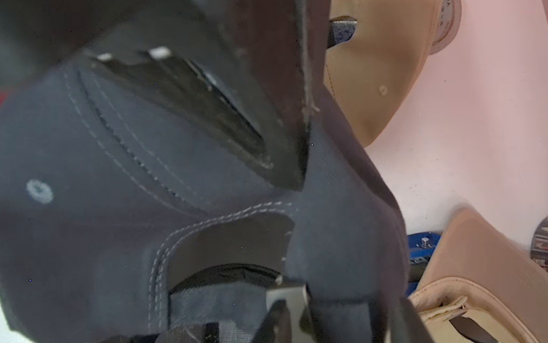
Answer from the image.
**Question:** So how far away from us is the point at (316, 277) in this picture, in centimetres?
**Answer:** roughly 11.1cm

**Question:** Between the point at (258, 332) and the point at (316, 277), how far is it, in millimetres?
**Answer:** roughly 29mm

